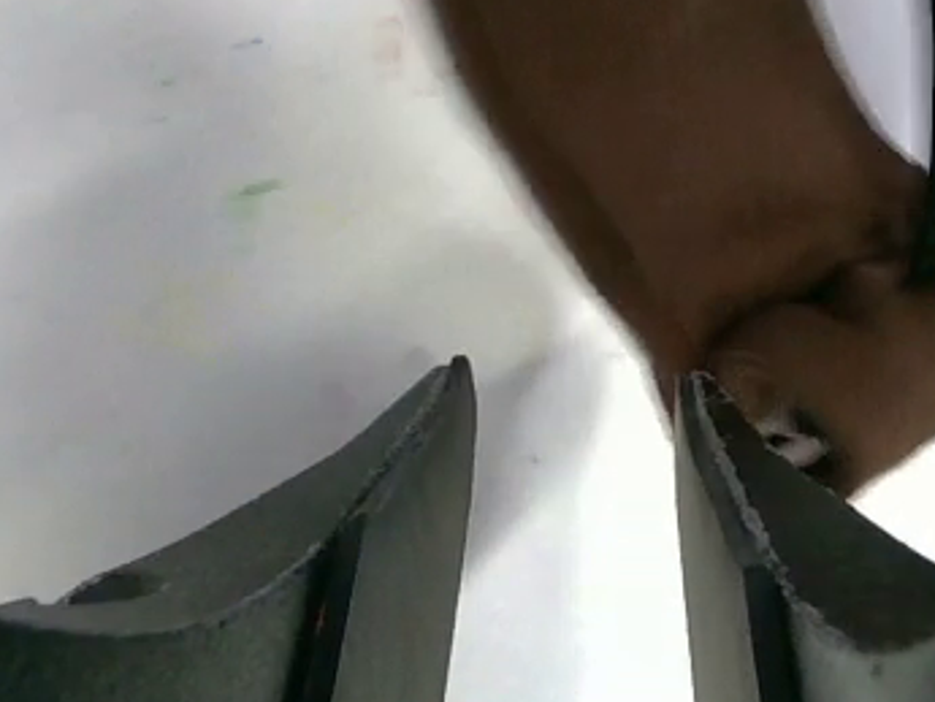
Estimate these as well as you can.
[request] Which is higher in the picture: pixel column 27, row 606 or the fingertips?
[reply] the fingertips
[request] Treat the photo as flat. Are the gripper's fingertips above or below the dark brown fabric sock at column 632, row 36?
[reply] below
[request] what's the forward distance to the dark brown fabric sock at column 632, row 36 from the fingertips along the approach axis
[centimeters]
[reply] 6.6 cm
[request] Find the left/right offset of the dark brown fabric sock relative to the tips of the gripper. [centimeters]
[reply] right: 0.8 cm
